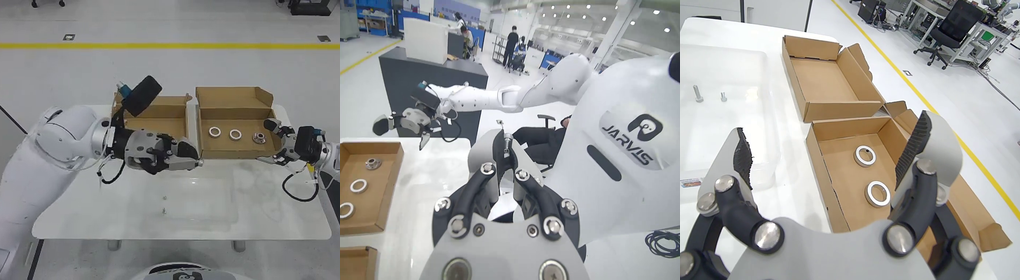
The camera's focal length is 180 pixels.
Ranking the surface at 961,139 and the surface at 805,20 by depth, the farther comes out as the surface at 961,139.
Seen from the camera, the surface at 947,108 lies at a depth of 230.1cm.
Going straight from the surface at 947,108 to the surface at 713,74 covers 250.2cm.
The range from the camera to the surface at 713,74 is 37.6cm.
